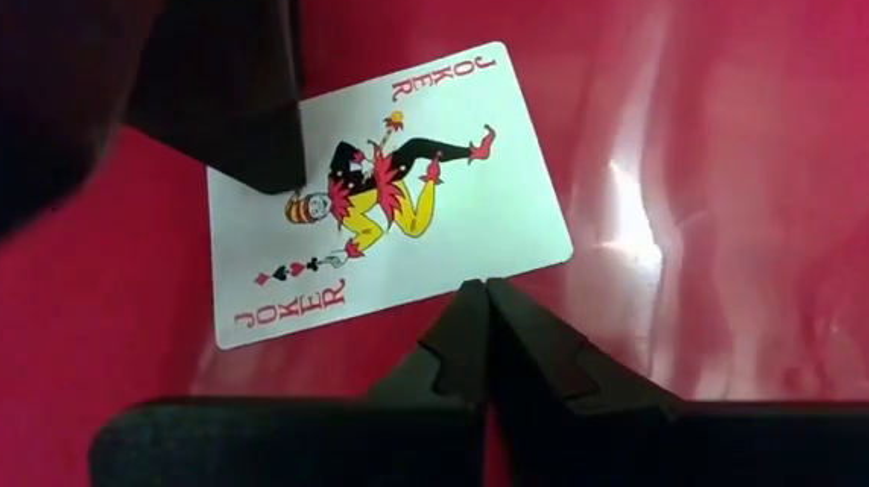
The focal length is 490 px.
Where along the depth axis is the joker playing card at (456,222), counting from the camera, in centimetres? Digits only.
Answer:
11.5
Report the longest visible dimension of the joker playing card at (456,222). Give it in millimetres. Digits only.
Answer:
86
